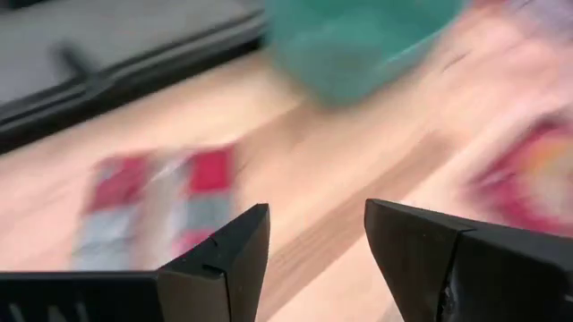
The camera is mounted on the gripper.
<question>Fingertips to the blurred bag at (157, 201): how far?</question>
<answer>approximately 5.9 in</answer>
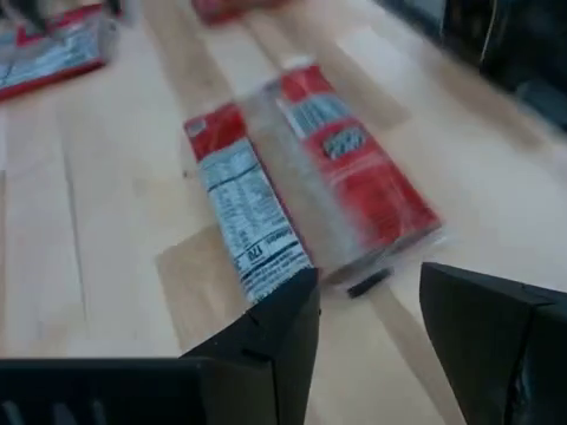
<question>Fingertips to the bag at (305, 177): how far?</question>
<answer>approximately 4.4 in</answer>
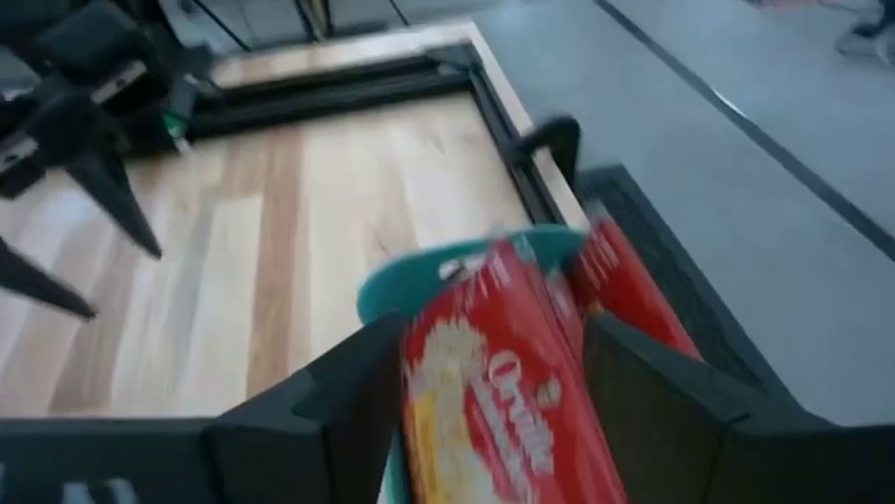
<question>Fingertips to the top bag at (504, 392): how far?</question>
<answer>approximately 4.1 in</answer>
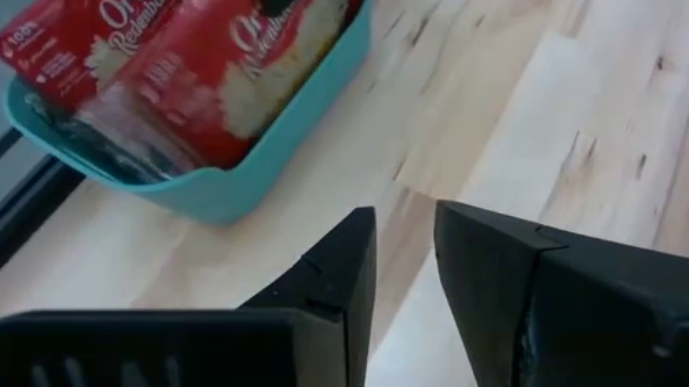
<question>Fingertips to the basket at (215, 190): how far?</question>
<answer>approximately 5.3 in</answer>
